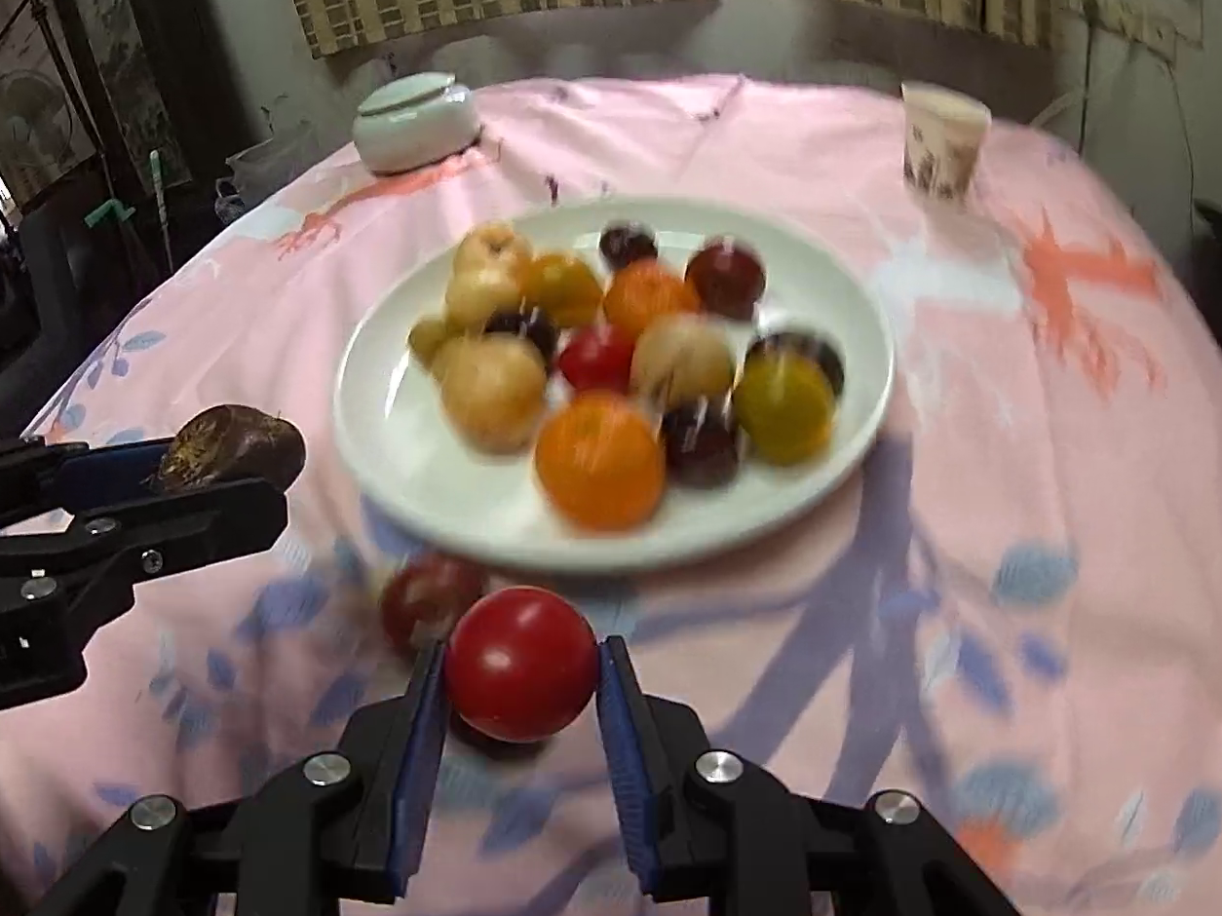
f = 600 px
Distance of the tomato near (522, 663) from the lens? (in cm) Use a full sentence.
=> The z-distance from the camera to the tomato near (522, 663) is 10.8 centimeters.
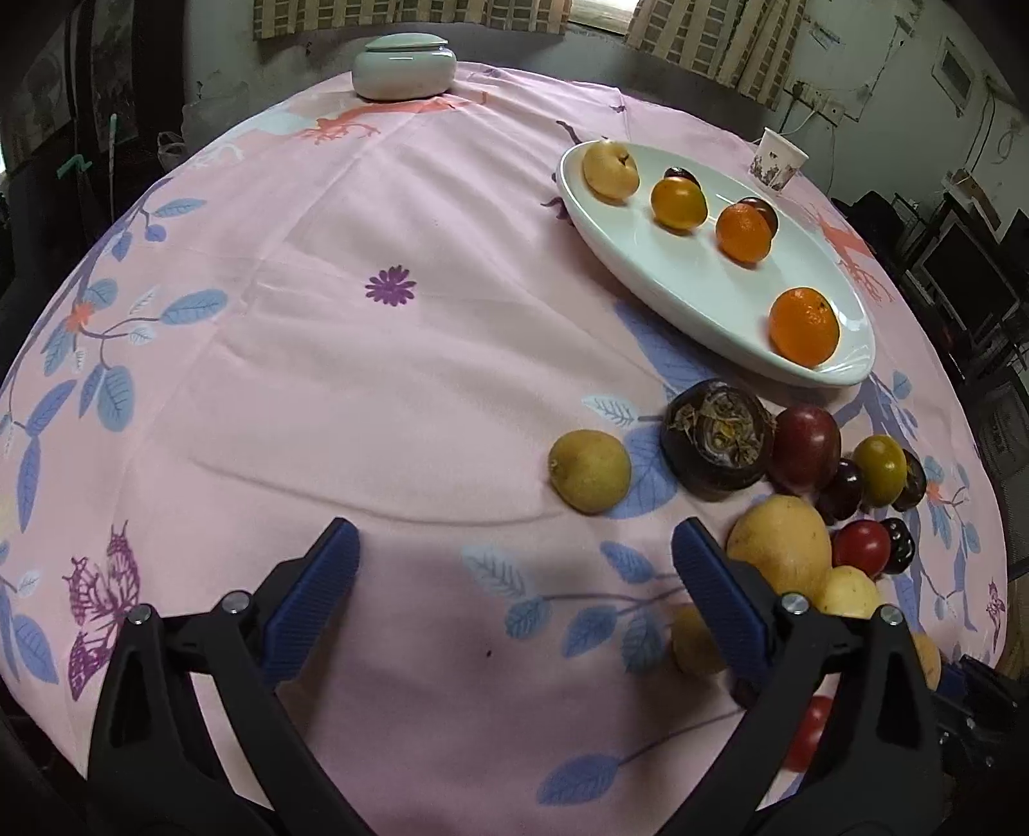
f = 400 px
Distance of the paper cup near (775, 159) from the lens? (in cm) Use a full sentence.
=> The z-distance from the camera to the paper cup near (775, 159) is 35.3 centimeters.
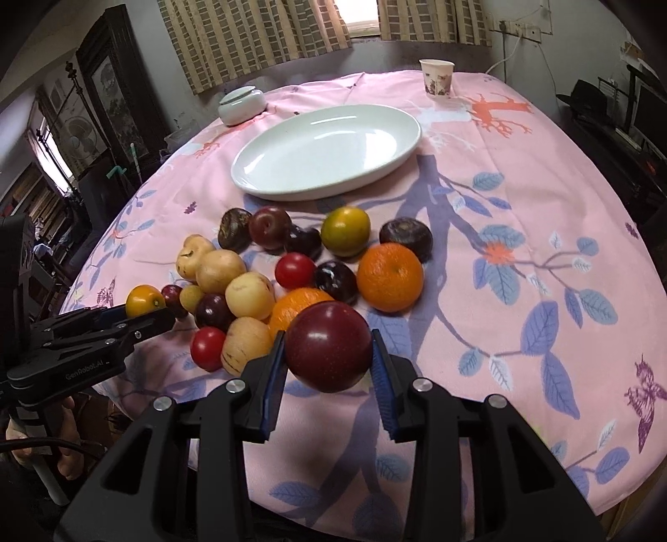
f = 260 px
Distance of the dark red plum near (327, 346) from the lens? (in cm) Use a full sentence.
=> The z-distance from the camera to the dark red plum near (327, 346) is 10.0 centimeters.
